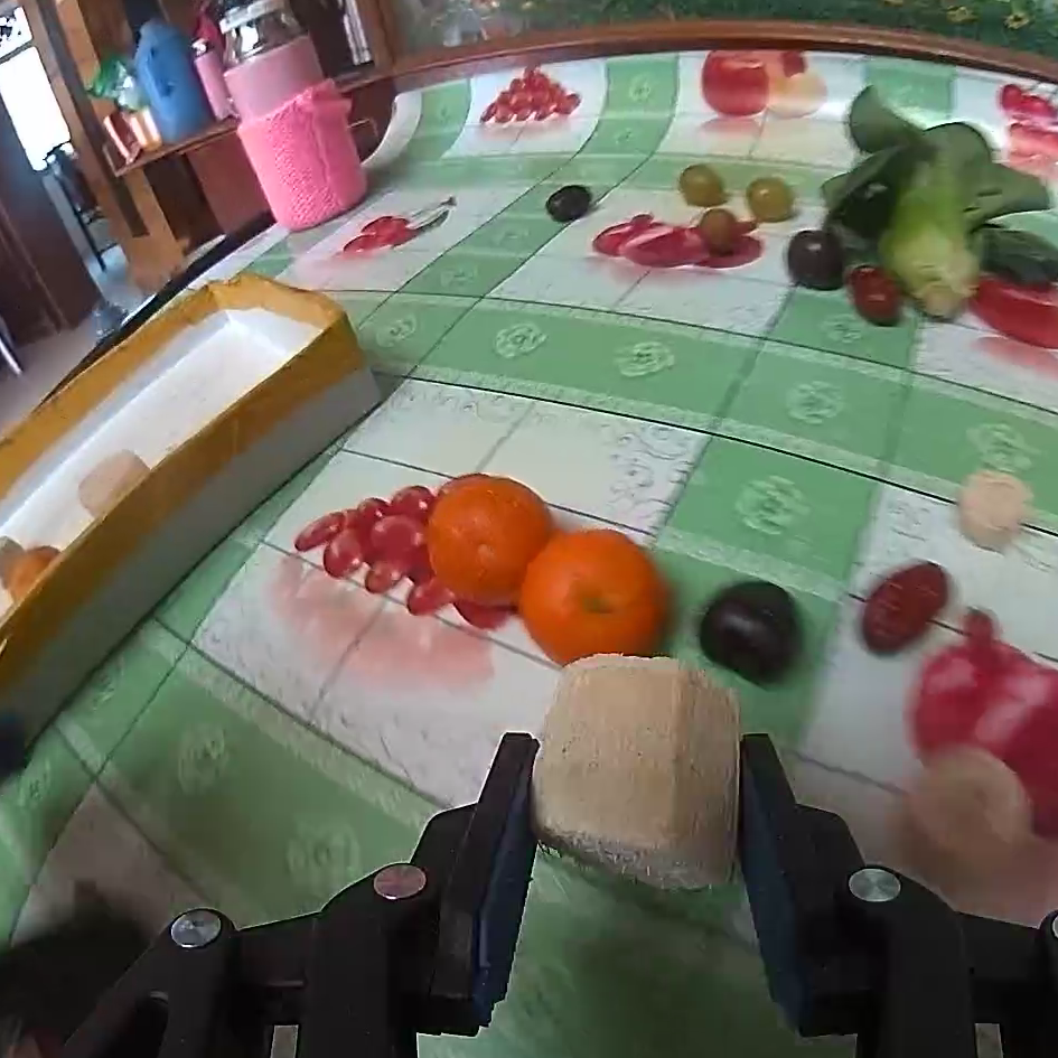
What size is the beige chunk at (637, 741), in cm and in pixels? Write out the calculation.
Real size ≈ 3.5 cm
Edge pixels: (631, 877), (641, 658)
Apparent size = √((641 - 631)² + (877 - 658)²) = 219 px
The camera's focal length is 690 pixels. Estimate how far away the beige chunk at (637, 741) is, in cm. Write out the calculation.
Depth = focal length × real size / apparent size = 690 × 3.5 / 219 = 11.0 cm
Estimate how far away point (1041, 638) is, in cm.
16.3
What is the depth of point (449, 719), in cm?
17.4
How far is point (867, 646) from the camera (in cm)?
16.9
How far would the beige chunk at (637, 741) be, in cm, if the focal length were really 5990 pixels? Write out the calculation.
Depth = focal length × real size / apparent size = 5990 × 3.5 / 219 = 95.7 cm
